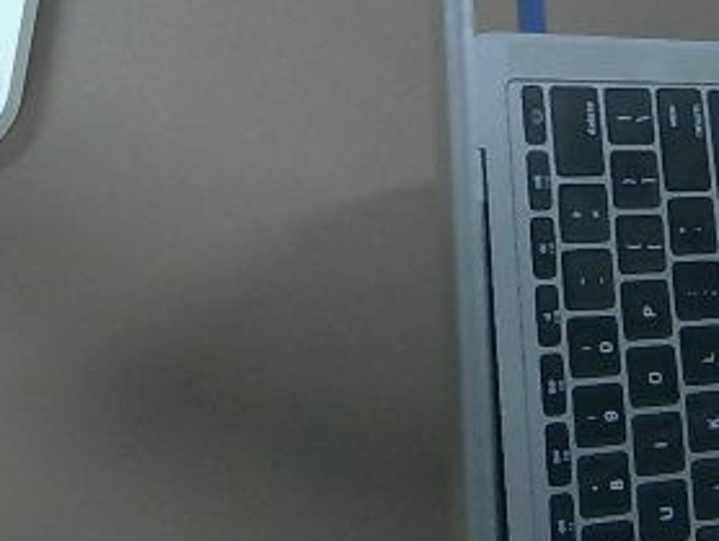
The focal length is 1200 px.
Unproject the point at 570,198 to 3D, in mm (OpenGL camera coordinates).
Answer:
(72, 25, -407)

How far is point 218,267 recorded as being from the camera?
422 millimetres

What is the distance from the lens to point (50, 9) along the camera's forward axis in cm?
43.0

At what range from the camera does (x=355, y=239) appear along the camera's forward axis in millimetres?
419

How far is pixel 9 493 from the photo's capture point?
42.4cm

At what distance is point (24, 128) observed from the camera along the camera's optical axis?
428mm

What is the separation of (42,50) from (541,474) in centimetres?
22.8

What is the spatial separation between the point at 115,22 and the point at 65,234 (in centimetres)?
7.8

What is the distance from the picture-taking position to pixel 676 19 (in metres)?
0.416

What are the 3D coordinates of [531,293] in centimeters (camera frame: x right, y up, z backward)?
(5.8, -0.8, -40.5)

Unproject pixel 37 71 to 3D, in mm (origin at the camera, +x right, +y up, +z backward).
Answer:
(-115, 72, -429)

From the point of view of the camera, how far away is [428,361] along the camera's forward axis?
415 mm

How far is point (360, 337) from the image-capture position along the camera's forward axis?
417 millimetres

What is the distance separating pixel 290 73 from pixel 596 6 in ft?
0.365

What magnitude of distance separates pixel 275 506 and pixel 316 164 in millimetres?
117

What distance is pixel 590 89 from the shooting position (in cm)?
40.9
